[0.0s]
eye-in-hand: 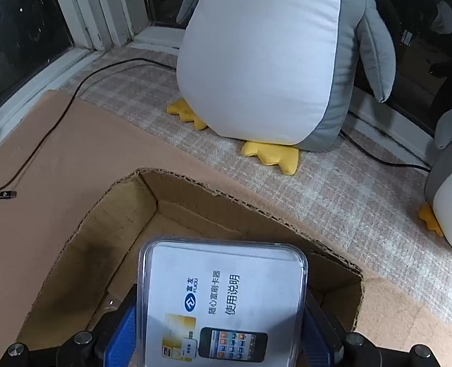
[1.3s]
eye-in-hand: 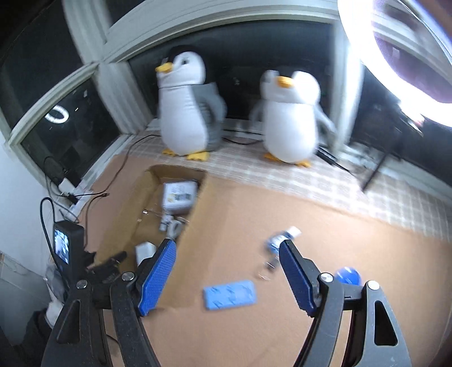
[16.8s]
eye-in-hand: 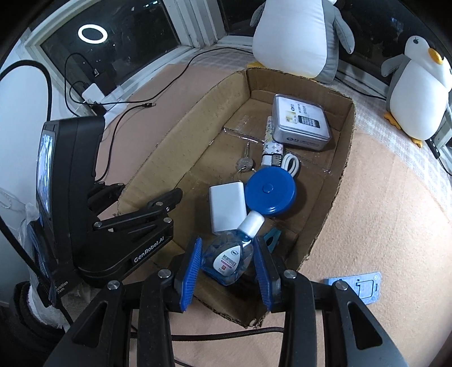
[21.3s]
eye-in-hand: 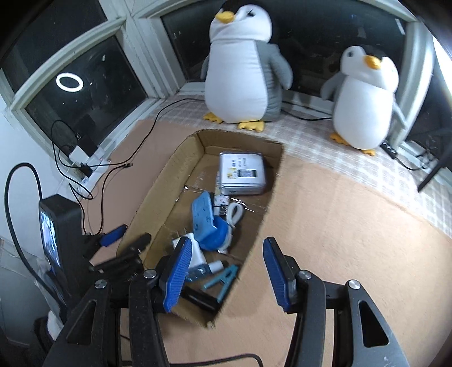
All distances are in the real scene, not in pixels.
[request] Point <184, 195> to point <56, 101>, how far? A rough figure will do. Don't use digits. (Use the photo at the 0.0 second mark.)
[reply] Thirty-two centimetres
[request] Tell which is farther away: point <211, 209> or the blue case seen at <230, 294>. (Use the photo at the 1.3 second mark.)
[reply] Point <211, 209>
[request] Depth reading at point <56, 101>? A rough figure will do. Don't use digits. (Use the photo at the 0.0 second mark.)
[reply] Thirty-two centimetres
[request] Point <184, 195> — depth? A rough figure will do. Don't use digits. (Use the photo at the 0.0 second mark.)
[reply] Seventeen centimetres
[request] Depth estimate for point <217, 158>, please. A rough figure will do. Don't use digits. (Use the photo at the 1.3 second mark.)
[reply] Forty-four centimetres
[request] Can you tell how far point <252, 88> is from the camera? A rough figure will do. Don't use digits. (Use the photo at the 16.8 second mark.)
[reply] Twenty-four centimetres
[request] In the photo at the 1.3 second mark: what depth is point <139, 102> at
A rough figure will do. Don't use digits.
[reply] Fifty-five centimetres
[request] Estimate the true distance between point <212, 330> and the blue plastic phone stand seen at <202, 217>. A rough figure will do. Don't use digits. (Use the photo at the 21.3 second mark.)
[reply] Seventeen centimetres
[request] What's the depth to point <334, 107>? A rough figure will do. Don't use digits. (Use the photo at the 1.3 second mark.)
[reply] Twenty-nine centimetres
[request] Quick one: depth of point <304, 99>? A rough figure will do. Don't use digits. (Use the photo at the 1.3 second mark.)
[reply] Twenty-five centimetres
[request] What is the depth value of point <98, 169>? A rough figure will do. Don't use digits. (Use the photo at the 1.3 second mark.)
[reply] Fifty-four centimetres
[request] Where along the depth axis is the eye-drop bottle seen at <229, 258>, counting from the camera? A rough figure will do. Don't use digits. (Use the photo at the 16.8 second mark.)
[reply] Eleven centimetres
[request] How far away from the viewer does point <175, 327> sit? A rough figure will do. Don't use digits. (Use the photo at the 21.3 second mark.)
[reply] Twenty centimetres
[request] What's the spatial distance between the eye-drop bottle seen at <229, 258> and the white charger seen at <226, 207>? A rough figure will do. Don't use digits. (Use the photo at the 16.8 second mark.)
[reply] Six centimetres
